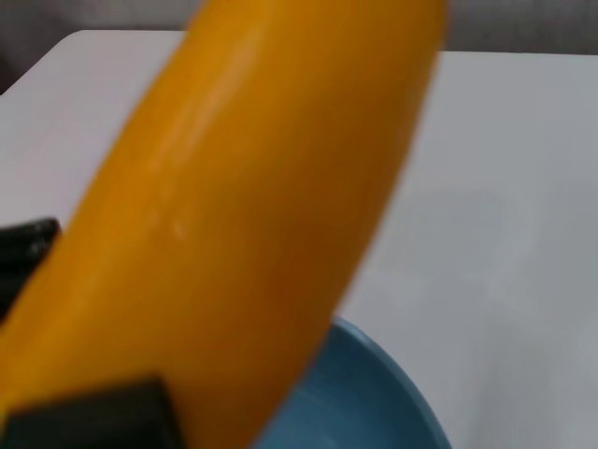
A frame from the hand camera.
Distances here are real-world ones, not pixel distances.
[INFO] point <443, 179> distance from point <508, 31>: 15.4 cm
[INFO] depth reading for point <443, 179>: 36.1 cm
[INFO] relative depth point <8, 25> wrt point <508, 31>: 24.1 cm
